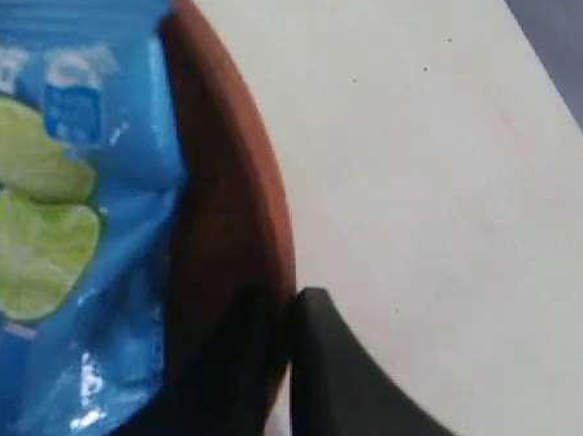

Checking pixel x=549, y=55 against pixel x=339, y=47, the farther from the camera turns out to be pixel x=549, y=55.
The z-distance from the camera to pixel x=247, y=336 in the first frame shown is 3.8in.
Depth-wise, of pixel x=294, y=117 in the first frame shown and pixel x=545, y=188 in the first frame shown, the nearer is pixel x=294, y=117 in the first frame shown.
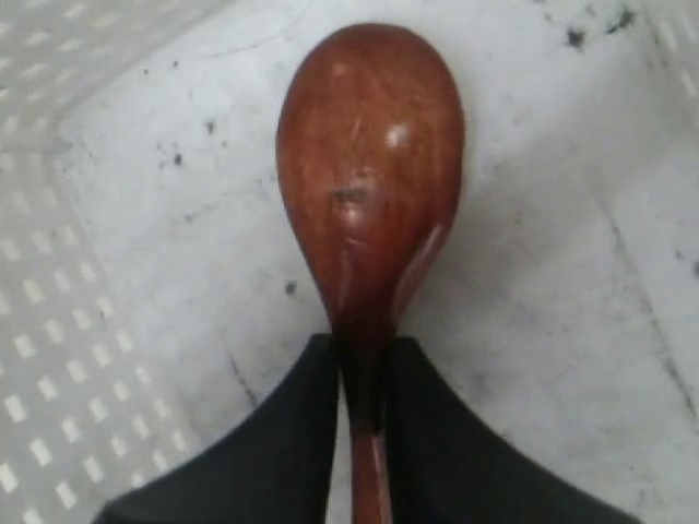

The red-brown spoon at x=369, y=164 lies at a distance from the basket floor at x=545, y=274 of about 2.1in.
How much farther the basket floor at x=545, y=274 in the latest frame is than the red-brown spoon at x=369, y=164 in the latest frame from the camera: 0.9in.
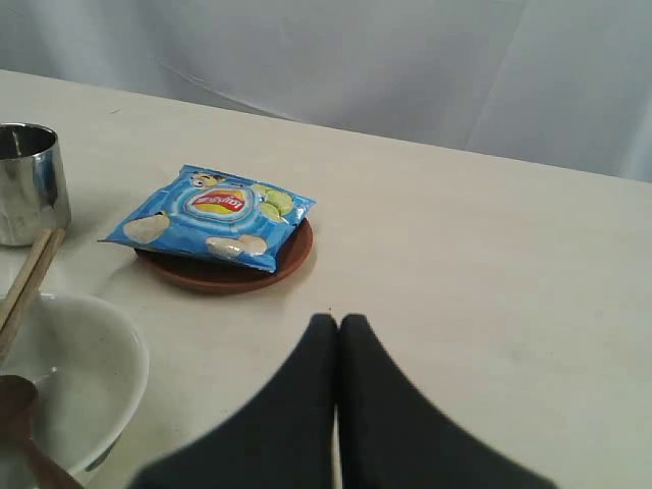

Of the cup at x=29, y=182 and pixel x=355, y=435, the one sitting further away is the cup at x=29, y=182.
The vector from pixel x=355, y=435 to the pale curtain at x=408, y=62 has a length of 33.4in.
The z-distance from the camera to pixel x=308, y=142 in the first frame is 10.8in.
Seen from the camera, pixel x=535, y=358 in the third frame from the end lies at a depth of 13.1in.
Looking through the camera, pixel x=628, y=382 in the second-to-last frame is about 5.0in away.
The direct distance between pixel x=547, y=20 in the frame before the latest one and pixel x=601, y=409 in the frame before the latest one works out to 3.6in.
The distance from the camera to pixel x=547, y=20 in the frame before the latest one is 4.5in.
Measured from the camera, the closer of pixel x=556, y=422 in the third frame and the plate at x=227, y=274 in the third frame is pixel x=556, y=422 in the third frame.
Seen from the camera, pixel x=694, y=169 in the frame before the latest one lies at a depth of 4.6in.
